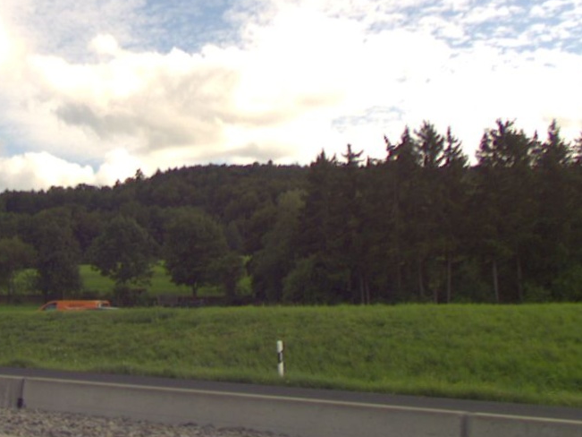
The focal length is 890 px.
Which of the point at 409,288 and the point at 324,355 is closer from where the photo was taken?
the point at 324,355

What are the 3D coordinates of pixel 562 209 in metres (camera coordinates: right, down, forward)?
(21.50, -0.49, 81.12)

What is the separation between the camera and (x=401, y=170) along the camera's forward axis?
79189 millimetres

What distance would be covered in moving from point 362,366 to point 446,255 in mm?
58669

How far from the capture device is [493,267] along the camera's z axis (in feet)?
277

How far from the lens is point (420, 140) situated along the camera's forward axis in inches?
3203

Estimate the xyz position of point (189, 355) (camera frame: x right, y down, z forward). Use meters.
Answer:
(-3.00, 3.93, 26.39)

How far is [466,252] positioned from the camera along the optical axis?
78.7 m

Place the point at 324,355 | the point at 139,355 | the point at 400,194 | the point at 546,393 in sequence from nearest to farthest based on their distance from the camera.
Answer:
1. the point at 546,393
2. the point at 324,355
3. the point at 139,355
4. the point at 400,194

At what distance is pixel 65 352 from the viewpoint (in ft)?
93.2

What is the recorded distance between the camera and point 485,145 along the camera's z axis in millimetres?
81660

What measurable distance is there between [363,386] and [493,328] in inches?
292

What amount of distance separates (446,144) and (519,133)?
6.47 metres

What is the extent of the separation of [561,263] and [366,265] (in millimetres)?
15023

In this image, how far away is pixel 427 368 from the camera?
23.1 metres

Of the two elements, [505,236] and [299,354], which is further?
[505,236]

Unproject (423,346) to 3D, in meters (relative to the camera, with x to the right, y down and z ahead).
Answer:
(3.32, 3.28, 24.72)

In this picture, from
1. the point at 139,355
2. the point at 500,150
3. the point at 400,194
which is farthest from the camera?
the point at 500,150

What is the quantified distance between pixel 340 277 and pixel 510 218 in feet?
47.5

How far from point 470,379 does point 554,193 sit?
6205cm

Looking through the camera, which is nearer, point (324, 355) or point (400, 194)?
point (324, 355)

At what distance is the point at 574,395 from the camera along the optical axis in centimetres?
1781

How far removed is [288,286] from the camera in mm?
77555
